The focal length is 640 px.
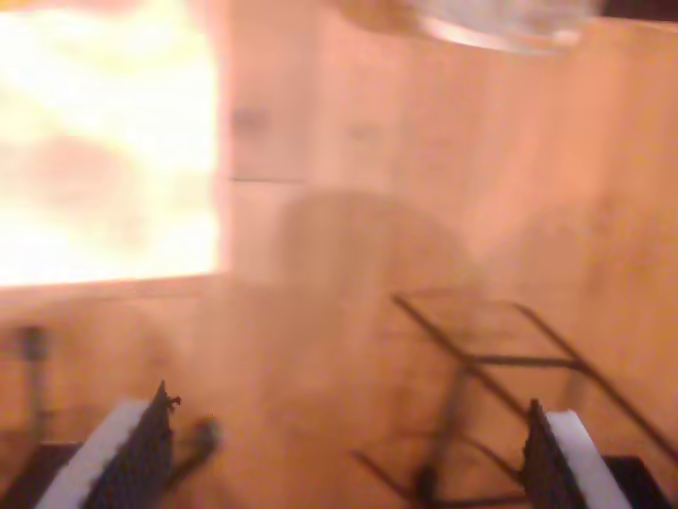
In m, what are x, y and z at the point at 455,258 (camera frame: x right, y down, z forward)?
(0.058, 0.003, 0.347)

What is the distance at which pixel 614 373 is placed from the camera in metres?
0.45

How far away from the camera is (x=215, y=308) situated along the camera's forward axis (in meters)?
0.30

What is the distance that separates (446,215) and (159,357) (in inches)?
6.20

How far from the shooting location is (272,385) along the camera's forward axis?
32.8cm

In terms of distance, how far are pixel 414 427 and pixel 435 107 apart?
18.9cm

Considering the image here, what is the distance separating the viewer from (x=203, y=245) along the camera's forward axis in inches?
11.24

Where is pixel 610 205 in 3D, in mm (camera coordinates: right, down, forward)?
(155, -28, 382)

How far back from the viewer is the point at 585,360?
42.8 cm

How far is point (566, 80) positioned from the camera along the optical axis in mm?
334

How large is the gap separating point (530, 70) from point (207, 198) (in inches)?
6.73

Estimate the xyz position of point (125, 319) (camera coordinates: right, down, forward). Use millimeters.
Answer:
(-97, 29, 283)

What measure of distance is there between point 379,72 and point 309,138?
0.141 ft

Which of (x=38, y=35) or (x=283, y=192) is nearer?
(x=38, y=35)

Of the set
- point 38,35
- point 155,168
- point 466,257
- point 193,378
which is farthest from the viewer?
point 466,257

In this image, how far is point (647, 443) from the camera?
0.50 metres

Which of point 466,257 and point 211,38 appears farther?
point 466,257

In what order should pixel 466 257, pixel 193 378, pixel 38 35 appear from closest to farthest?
pixel 38 35 → pixel 193 378 → pixel 466 257

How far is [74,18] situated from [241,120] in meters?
0.07

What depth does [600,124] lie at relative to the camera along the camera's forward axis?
0.35m

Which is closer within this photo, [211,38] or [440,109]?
[211,38]

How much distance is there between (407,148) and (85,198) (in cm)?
14.5

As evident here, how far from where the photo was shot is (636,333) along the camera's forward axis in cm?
44.0
